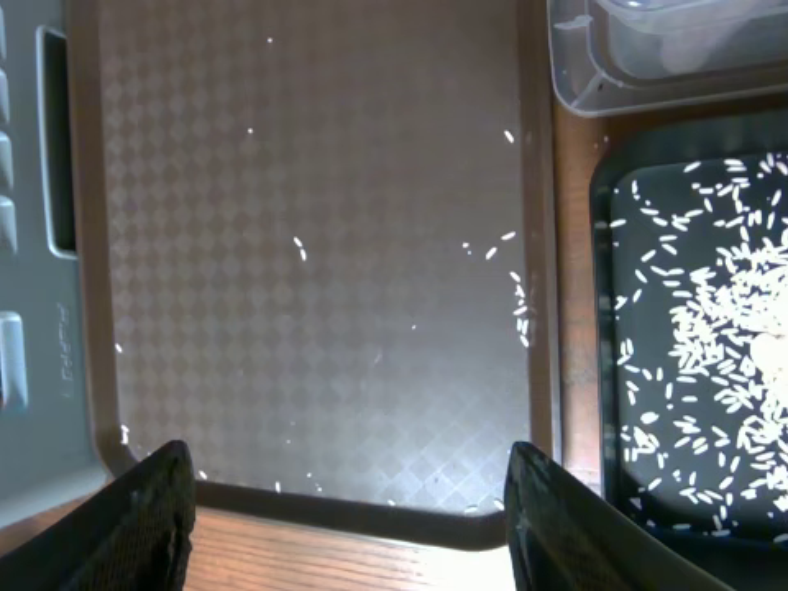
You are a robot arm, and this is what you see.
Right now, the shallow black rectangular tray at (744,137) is 23.3 cm from the gripper tips.
